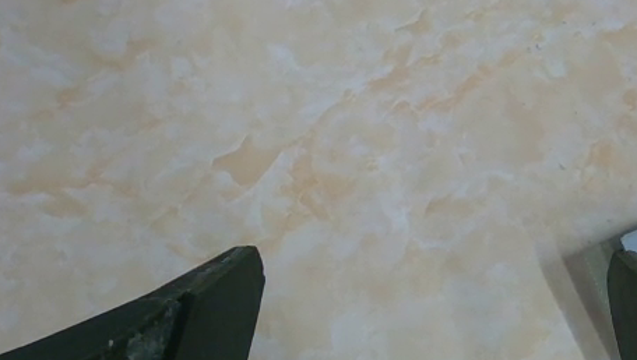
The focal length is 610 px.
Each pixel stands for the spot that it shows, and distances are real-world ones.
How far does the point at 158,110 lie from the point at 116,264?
100 mm

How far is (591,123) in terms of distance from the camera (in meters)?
0.382

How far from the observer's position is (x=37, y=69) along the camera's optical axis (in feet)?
1.410

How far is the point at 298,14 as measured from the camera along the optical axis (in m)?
0.424

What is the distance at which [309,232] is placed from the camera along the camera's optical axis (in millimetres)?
381

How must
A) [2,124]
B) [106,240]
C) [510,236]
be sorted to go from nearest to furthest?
[510,236], [106,240], [2,124]

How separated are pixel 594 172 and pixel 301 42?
21.5 centimetres

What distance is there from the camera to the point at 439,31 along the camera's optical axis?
411mm

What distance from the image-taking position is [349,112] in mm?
401

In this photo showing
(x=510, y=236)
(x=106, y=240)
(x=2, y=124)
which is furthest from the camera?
(x=2, y=124)

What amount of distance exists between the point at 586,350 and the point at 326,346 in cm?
15.7

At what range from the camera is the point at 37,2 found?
1.457 ft

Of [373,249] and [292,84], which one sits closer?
[373,249]

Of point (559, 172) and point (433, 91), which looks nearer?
point (559, 172)

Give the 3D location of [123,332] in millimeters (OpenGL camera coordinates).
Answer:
(-29, -23, -98)

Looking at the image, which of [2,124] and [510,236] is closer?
[510,236]

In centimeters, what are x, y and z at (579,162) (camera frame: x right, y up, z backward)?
(17.1, 1.2, -37.5)

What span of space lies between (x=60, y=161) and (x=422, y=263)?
0.768 ft

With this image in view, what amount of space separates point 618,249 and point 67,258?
33.8cm

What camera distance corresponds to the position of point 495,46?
0.404m

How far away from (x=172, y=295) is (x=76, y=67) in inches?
13.79

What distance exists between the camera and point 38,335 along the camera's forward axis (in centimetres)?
38.1

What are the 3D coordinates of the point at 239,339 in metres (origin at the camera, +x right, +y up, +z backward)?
(-0.017, -0.036, -0.139)
